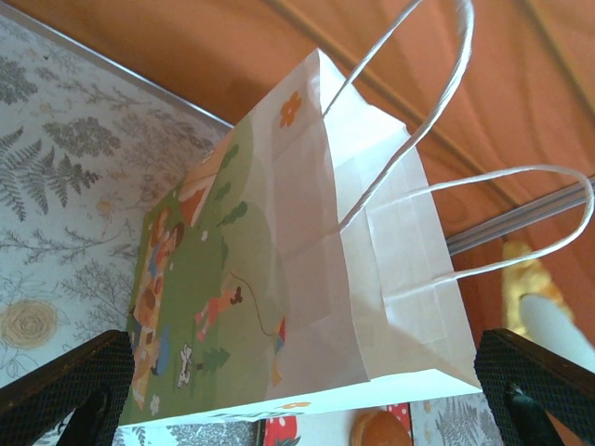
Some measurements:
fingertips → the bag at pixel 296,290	9.0 centimetres
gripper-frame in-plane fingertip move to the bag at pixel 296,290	left by 0.3 centimetres; down by 4.1 centimetres
